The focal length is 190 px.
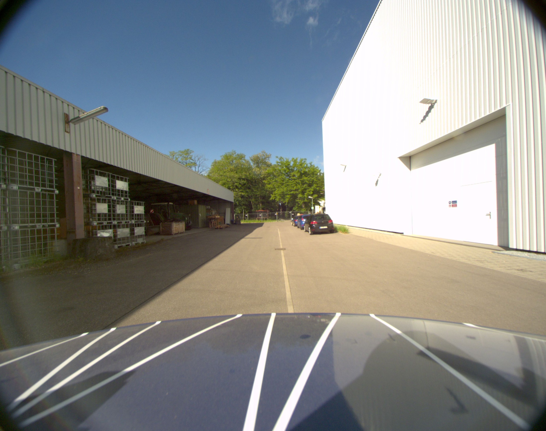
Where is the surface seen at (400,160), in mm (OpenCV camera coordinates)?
(7000, -3166, 10639)

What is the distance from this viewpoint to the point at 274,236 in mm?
15519

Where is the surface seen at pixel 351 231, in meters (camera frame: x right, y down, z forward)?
(6.23, 1.08, 15.47)

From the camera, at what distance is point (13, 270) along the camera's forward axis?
5.40m

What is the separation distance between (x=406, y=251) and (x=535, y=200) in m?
3.39

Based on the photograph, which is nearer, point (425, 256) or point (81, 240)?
point (425, 256)

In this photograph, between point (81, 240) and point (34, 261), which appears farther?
point (81, 240)

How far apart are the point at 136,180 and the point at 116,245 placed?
11.2 meters

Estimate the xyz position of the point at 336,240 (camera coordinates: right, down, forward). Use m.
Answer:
(3.63, 1.32, 11.11)

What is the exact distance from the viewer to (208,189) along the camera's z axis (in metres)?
20.9

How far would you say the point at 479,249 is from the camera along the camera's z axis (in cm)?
704

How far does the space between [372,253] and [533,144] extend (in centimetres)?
505

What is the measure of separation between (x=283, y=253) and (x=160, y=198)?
92.8 ft

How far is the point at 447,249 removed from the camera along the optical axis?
7.22 m

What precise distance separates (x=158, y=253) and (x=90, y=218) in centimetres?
361

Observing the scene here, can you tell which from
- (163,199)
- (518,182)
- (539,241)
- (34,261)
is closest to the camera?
(539,241)

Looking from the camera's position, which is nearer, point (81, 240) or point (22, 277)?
point (22, 277)

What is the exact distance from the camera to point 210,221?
78.7 ft

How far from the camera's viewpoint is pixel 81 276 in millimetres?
5387

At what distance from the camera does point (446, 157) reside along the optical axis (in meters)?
8.42

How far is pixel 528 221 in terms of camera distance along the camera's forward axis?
5.26m

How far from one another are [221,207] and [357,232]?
25.0m

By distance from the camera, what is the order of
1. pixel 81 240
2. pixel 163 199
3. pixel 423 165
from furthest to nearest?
pixel 163 199 > pixel 423 165 > pixel 81 240
